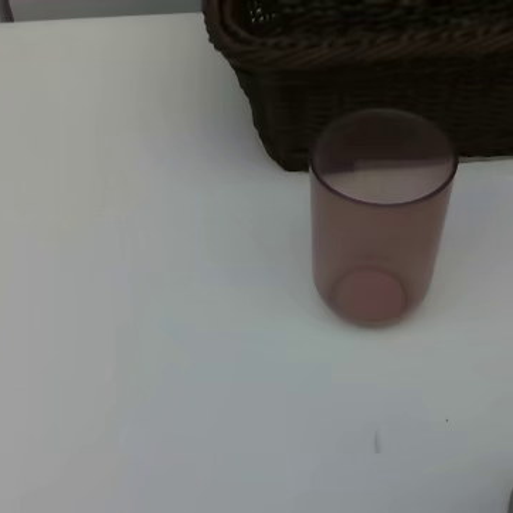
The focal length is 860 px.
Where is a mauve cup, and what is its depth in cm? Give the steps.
Position in the image: (386, 163)
Edge pixels: (347, 320), (395, 111)
Size in pixels = sqrt((395 - 347)^2 + (320 - 111)^2) = 214 px
Real size ≈ 10.4 cm
Distance from the camera = focal length * real size / size in pixels = 860 * 10.4 / 214 = 41.8 cm
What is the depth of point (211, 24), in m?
0.444
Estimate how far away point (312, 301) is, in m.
0.454
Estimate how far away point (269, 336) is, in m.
0.439
